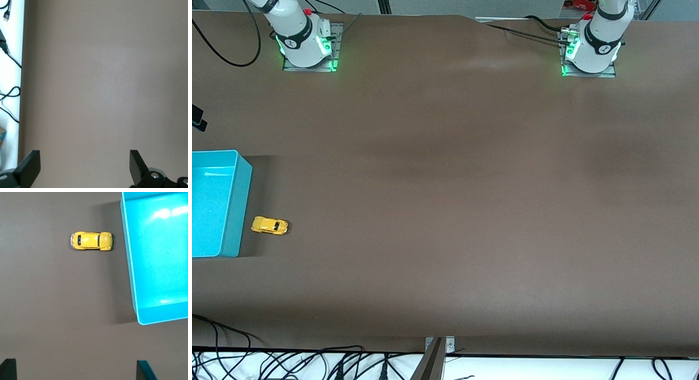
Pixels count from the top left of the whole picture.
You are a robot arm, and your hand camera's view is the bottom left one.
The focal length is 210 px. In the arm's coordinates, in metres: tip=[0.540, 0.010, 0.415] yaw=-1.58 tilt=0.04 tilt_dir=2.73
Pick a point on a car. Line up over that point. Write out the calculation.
Car: at (91, 240)
Spot straight below the gripper: (89, 288)
Error right in the image ~ 0.010 m
Error up in the image ~ 0.129 m
Image right, in the arm's axes = (cos(yaw), sin(yaw)) = (cos(-1.58), sin(-1.58)) = (-0.009, -1.000)
Image up, in the arm's axes = (-sin(yaw), cos(yaw)) = (1.000, -0.009)
Move = error right * image right + error up * image up = 0.010 * (-0.009, -1.000) + 0.129 * (1.000, -0.009) = (0.129, -0.011) m
Goal = tip + move = (0.540, 0.010) + (0.129, -0.011) = (0.669, -0.001) m
Distance to move = sqrt(0.129**2 + (-0.011)**2) = 0.129 m
Already lined up (within 0.02 m)? 0.129 >= 0.02, so no
